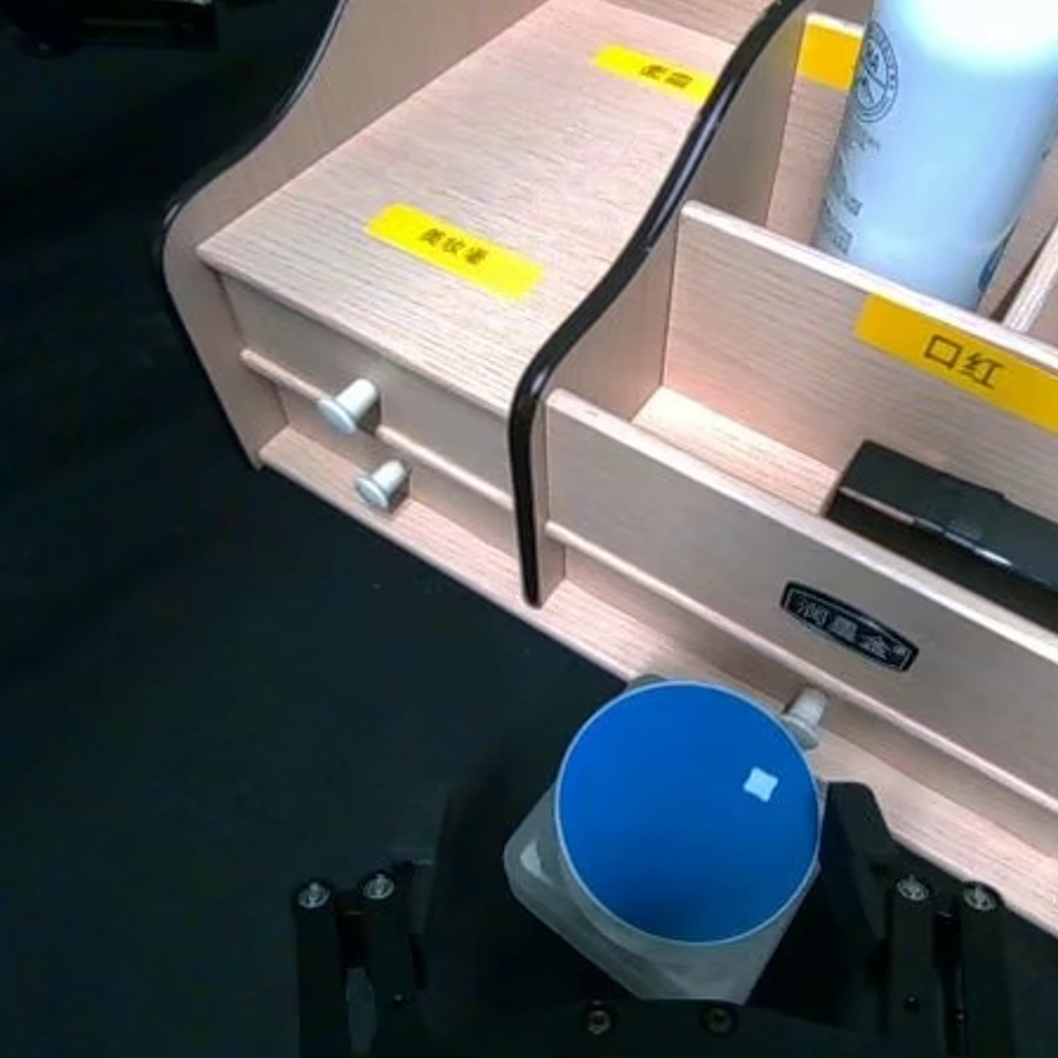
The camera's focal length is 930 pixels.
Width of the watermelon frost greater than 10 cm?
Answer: no
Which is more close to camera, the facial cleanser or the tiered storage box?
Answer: facial cleanser
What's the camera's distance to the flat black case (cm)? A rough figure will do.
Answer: 21
